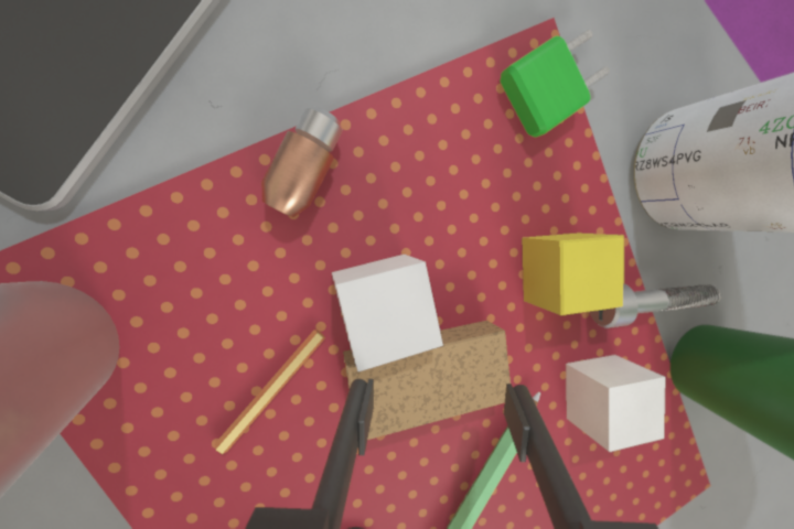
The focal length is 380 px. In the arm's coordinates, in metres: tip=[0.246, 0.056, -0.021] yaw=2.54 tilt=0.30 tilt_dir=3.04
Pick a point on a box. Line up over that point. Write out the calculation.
Box: pixel (438, 379)
Spot straight below the gripper: (425, 376)
Offset right in the picture ≈ 0.006 m
Offset up in the picture ≈ -0.002 m
Picture right, in the arm's axes = (cos(yaw), sin(yaw)) = (cos(2.54), sin(2.54)) = (-0.824, 0.566)
Picture up, in the arm's axes = (-sin(yaw), cos(yaw)) = (-0.566, -0.824)
Move = offset right × picture right + offset up × picture up = 0.006 × (-0.824, 0.566) + (-0.002) × (-0.566, -0.824) = (-0.004, 0.005) m
Target = tip + move = (0.246, 0.056) + (-0.004, 0.005) = (0.242, 0.061) m
Length of the move = √((-0.004)² + 0.005²) = 0.006 m
Lined up before the move (within 0.02 m)? 0.006 < 0.02, so yes
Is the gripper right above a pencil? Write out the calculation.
Pencil: pixel (485, 482)
Spot straight below the gripper: (425, 376)
Offset right in the picture ≈ 0.038 m
Offset up in the picture ≈ -0.064 m
Picture right, in the arm's axes = (cos(yaw), sin(yaw)) = (cos(2.54), sin(2.54)) = (-0.824, 0.566)
Picture up, in the arm's axes = (-sin(yaw), cos(yaw)) = (-0.566, -0.824)
Move = offset right × picture right + offset up × picture up = 0.038 × (-0.824, 0.566) + (-0.064) × (-0.566, -0.824) = (0.005, 0.074) m
Target = tip + move = (0.246, 0.056) + (0.005, 0.074) = (0.251, 0.130) m
Length of the move = √(0.005² + 0.074²) = 0.074 m
Lined up (within 0.02 m)? 0.074 ≥ 0.02, so no
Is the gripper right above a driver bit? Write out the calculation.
Driver bit: pixel (269, 391)
Spot straight below the gripper: (425, 376)
Offset right in the picture ≈ -0.066 m
Offset up in the picture ≈ -0.008 m
Picture right, in the arm's axes = (cos(yaw), sin(yaw)) = (cos(2.54), sin(2.54)) = (-0.824, 0.566)
Picture up, in the arm's axes = (-sin(yaw), cos(yaw)) = (-0.566, -0.824)
Move = offset right × picture right + offset up × picture up = -0.066 × (-0.824, 0.566) + (-0.008) × (-0.566, -0.824) = (0.059, -0.031) m
Target = tip + move = (0.246, 0.056) + (0.059, -0.031) = (0.305, 0.025) m
Length of the move = √(0.059² + (-0.031)²) = 0.067 m
Lined up (within 0.02 m)? 0.067 ≥ 0.02, so no
